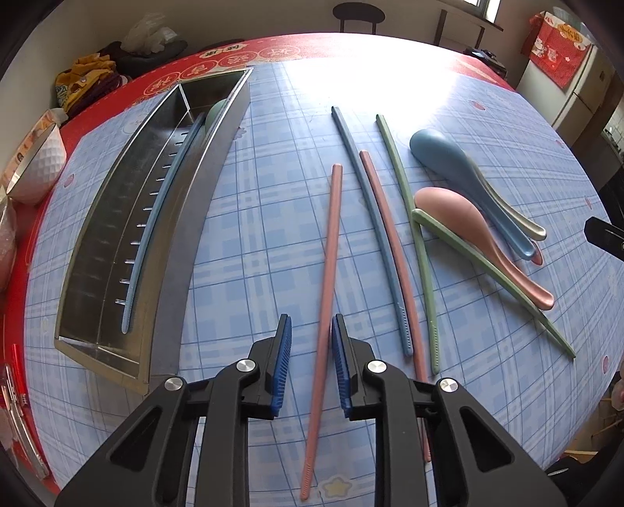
1. closer one? the surface at (239, 196) / the surface at (230, 290)
the surface at (230, 290)
2. From the camera's point of view, is the surface at (172, 436) more than 3 inches away?
no
3. Which of the two, the surface at (225, 340) or the surface at (337, 96), is further from the camera?
the surface at (337, 96)
4. Is it the case that the surface at (269, 426) is closer to the camera than the surface at (452, 162)?
yes
5. Report the point-to-point distance between the surface at (230, 290) and the surface at (239, 196).
about 2.8 inches
